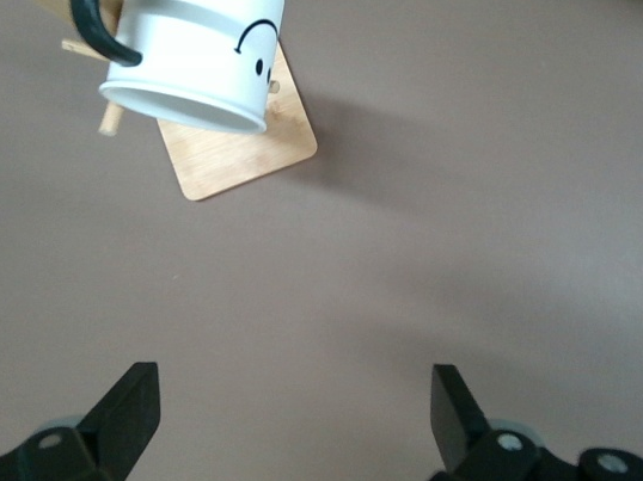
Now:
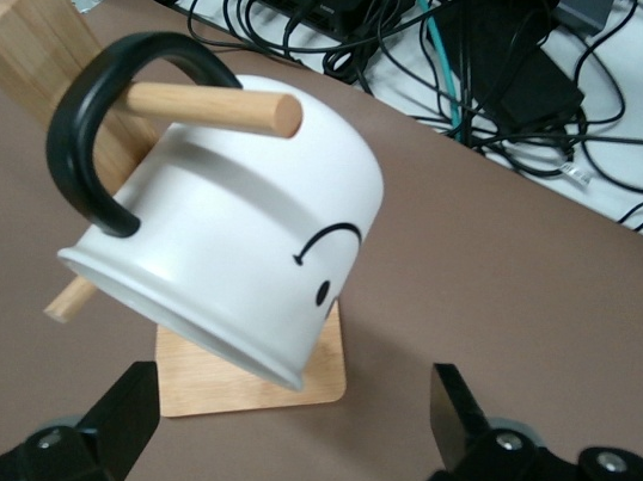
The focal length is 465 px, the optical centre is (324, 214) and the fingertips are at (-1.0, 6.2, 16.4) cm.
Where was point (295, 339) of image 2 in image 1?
[249, 96]
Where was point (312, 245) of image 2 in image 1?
[243, 39]
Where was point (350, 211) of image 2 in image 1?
[262, 11]
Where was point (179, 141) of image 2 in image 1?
out of view
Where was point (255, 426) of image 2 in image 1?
[260, 188]
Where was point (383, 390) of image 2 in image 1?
[345, 138]
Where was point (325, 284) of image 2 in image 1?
[259, 61]
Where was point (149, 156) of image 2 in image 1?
[125, 11]
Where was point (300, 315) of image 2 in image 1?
[249, 82]
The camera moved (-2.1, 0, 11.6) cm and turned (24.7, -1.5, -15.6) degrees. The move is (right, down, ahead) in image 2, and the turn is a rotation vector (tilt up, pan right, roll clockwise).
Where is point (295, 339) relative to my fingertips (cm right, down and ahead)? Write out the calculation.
Match in image 1: (249, 96)
Lens distortion: small
Without the rotation = (249, 96) rotated by (-24.7, 1.5, 15.6) degrees = (270, 284)
Parallax in y = 284 - 339 = -55 px
Pixels from centre = 284 - 214 = 70 px
Depth = (focal length * move down - pixels from centre * move ahead) / parallax = (465 * 0 - 70 * 11.6) / (-55) = (0 - 812) / (-55) = -812 / (-55) = 14.8 cm
Right of the camera = (x - centre x) * depth / focal length = (295 - 324) * 14.8 / 465 = -0.9 cm
Down from the camera = (y - centre y) * depth / focal length = (339 - 214) * 14.8 / 465 = 4.0 cm
Offset = (right, down, depth) - fingertips = (-0.9, 4.0, 14.8) - (-1.0, 6.2, 16.4) = (0.1, -2.2, -1.6) cm
If I closed now, would that point be between the fingertips? no
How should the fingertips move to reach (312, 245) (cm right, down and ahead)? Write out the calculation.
Match in image 1: (243, 39)
Lens distortion: small
Without the rotation = (243, 39) rotated by (-24.7, 1.5, 15.6) degrees = (281, 233)
Parallax in x = 281 - 312 = -31 px
Pixels from centre = 281 - 324 = -43 px
Depth = (focal length * move right - pixels from centre * move ahead) / parallax = (465 * (-2.1) - (-43) * 11.6) / (-31) = (-976.5 - (-498.8)) / (-31) = -477.7 / (-31) = 15.4 cm
Right of the camera = (x - centre x) * depth / focal length = (312 - 324) * 15.4 / 465 = -0.4 cm
Down from the camera = (y - centre y) * depth / focal length = (245 - 214) * 15.4 / 465 = 1.0 cm
Offset = (right, down, depth) - fingertips = (-0.4, 1.0, 15.4) - (-1.0, 6.2, 16.4) = (0.6, -5.2, -1.0) cm
If I closed now, would that point be between the fingertips? no
